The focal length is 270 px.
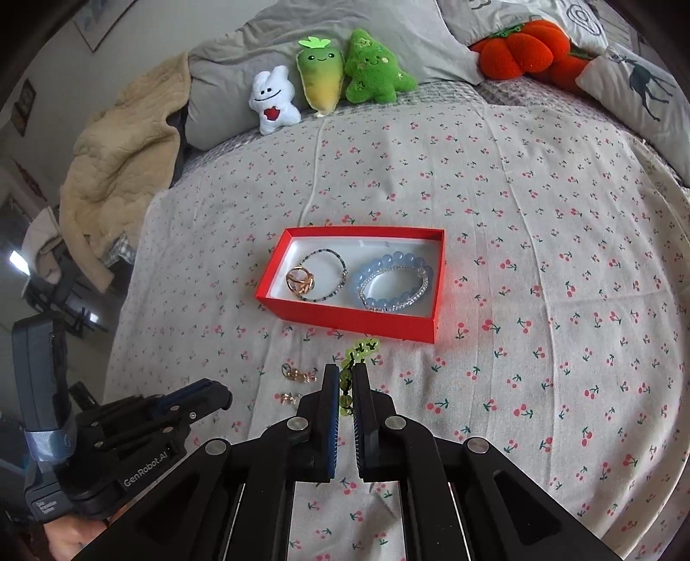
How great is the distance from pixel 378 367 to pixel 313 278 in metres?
0.107

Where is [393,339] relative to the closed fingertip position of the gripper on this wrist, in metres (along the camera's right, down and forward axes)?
(0.044, -0.002, 0.123)

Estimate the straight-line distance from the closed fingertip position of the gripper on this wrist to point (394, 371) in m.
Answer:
0.118

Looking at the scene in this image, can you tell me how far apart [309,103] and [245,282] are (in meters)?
0.469

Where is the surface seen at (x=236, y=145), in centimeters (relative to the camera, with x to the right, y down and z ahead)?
(-29.7, -42.8, 58.3)

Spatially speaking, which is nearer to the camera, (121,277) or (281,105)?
(281,105)

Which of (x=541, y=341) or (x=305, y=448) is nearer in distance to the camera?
(x=305, y=448)

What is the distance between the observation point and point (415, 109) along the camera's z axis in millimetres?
373

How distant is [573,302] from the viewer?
0.655 feet

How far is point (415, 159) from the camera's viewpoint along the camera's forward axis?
341mm

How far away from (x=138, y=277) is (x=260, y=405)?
55.5 cm

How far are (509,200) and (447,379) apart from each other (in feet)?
0.800

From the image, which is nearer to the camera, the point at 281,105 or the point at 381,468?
the point at 381,468

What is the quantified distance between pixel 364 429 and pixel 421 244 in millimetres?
205

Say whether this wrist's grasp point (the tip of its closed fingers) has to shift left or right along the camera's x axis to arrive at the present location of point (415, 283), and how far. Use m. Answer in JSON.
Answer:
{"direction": "right", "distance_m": 0.060}

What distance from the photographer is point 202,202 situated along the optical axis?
48.5 centimetres

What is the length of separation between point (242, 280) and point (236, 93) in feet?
1.956

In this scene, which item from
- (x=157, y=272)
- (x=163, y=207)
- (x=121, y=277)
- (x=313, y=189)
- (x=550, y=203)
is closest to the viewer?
(x=550, y=203)

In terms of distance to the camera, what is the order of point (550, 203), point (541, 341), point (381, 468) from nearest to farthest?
point (381, 468), point (541, 341), point (550, 203)

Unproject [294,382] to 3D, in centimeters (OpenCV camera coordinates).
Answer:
(-5.3, 8.2, 26.3)

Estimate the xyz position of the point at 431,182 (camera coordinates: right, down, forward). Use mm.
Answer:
(117, -166, 325)

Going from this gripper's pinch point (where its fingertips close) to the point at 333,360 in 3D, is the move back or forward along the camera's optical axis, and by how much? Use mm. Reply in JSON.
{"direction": "forward", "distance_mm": 132}

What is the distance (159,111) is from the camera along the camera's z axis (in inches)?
19.86

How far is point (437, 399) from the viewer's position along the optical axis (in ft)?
0.686

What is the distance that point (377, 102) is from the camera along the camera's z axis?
47.9 centimetres

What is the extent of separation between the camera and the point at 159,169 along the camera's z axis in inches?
24.62

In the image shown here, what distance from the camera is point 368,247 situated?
0.269 m
